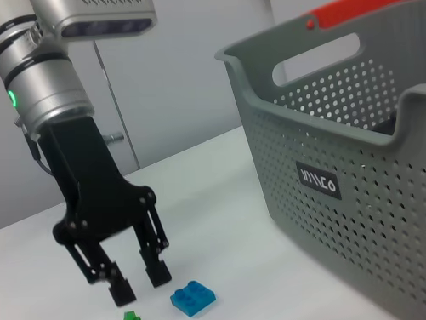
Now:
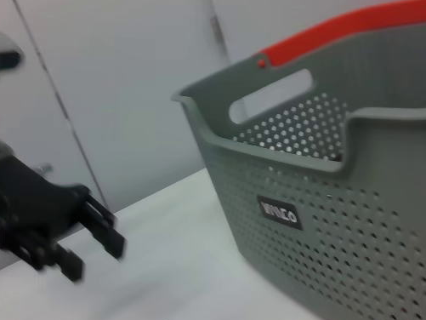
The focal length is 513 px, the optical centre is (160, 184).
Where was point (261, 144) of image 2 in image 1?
[301, 108]
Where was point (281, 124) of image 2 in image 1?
[323, 89]
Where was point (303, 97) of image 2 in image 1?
[349, 62]
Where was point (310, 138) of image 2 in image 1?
[352, 105]
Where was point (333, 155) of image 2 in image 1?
[373, 123]
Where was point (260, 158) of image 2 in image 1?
[304, 125]
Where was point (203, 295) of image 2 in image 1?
[232, 254]
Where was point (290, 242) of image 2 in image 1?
[326, 210]
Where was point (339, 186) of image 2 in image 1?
[386, 160]
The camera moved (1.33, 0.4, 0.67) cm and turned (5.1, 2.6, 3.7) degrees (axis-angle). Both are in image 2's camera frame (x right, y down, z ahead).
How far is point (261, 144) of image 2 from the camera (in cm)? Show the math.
Same point in image 1: (301, 108)
Lens distortion: small
With the camera's turn undone = (301, 108) rotated by (-5.1, -2.6, -3.7) degrees = (271, 147)
Disparity in x = 271 - 261 = 10 px
Pixels from centre = 271 - 160 = 111 px
Depth = (focal length * move right - pixels from centre * move ahead) / disparity = (513 * 1.33 - 111 * 0.67) / 10 = (682.29 - 74.37) / 10 = 607.92 / 10 = 60.8 cm
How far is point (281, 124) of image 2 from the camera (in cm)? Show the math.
Same point in image 1: (323, 89)
Lens distortion: small
With the camera's turn undone = (323, 89) rotated by (-5.1, -2.6, -3.7) degrees = (291, 127)
Disparity in x = 291 - 281 = 10 px
Pixels from centre = 291 - 160 = 131 px
Depth = (focal length * move right - pixels from centre * move ahead) / disparity = (513 * 1.33 - 131 * 0.67) / 10 = (682.29 - 87.77) / 10 = 594.52 / 10 = 59.5 cm
